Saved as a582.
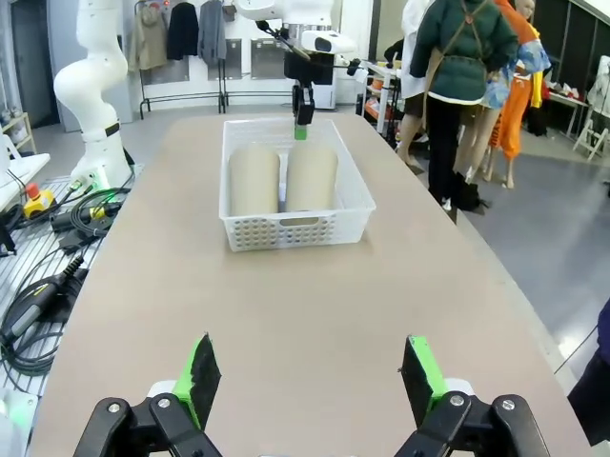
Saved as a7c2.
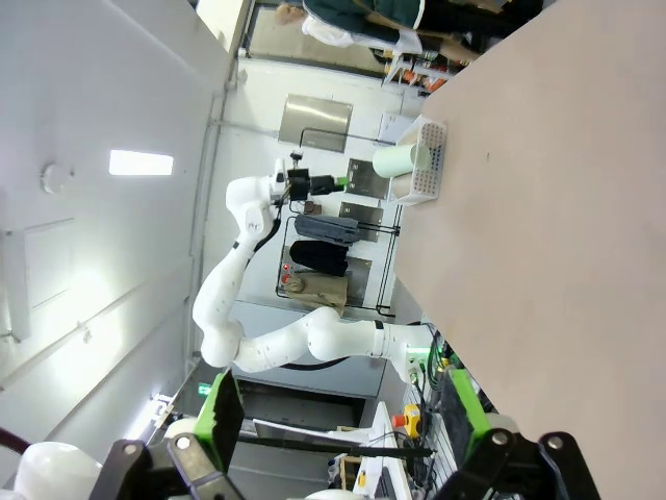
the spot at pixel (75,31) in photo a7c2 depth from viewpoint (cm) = 125.3
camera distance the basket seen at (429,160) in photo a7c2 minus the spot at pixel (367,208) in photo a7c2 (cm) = -322.6
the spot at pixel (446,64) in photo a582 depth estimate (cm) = 155.1
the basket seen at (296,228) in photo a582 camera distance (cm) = 46.8
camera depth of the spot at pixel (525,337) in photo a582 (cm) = 37.5
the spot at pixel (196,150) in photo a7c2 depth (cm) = 344.3
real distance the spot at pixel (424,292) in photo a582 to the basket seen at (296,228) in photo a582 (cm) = 19.3
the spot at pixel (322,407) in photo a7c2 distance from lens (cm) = 521.0
